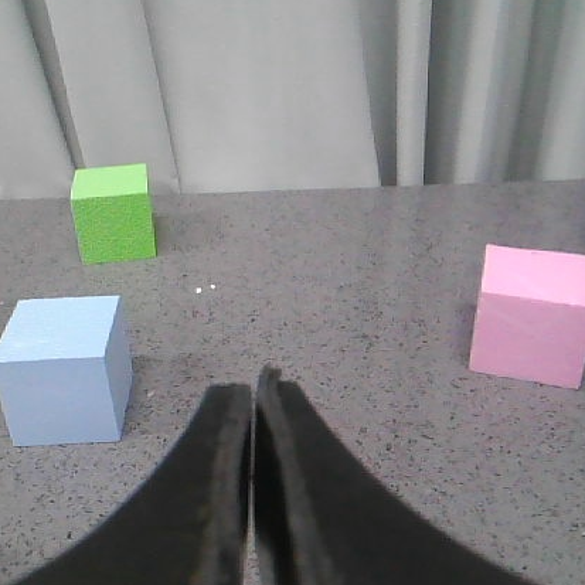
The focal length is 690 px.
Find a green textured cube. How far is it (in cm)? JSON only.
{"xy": [111, 196], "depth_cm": 54.7}
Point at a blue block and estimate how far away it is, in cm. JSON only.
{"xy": [60, 363], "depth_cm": 36.7}
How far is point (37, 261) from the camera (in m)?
0.583
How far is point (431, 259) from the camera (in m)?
0.556
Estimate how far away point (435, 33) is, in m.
0.639
